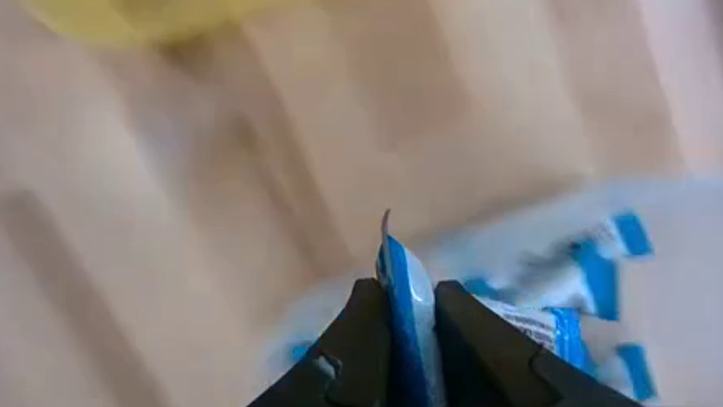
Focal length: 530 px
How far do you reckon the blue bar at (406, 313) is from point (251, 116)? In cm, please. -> 14.9 centimetres
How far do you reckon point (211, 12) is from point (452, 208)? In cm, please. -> 12.8 centimetres
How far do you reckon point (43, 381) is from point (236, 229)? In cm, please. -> 10.3 centimetres
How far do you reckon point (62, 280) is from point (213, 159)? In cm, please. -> 7.9 centimetres
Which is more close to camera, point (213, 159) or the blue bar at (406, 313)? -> The blue bar at (406, 313)
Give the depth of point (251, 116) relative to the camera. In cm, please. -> 21.9 centimetres
